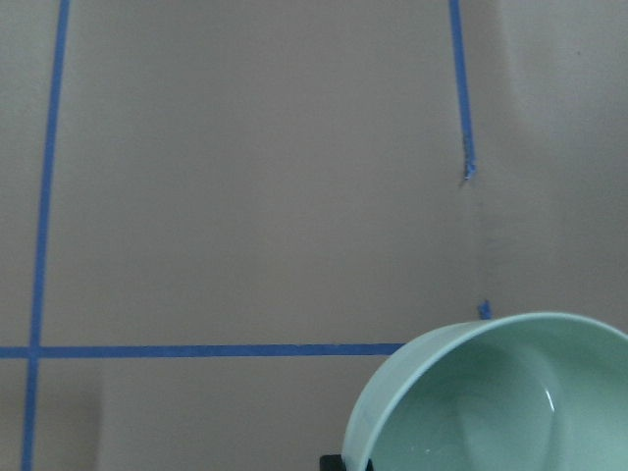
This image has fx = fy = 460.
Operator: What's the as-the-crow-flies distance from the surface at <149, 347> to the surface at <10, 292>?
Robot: 140 mm
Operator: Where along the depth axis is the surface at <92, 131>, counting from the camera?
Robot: 443 mm
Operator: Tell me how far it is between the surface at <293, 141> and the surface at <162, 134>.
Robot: 128 mm
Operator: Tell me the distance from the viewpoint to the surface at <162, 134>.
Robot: 442 mm
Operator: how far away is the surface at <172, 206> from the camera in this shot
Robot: 428 mm
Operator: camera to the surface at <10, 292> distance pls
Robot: 415 mm
